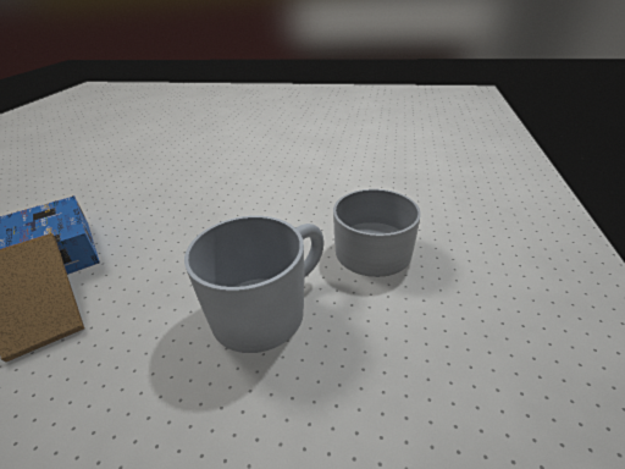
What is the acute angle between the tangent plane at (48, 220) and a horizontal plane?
0 deg
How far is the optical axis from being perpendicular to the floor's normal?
36 deg
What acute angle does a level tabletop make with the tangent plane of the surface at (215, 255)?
87 deg
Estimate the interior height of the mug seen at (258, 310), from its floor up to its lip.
0.06 m
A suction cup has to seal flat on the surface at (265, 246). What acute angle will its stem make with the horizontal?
3 deg
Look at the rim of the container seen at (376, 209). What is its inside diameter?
0.07 m
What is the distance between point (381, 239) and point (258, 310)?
0.11 m
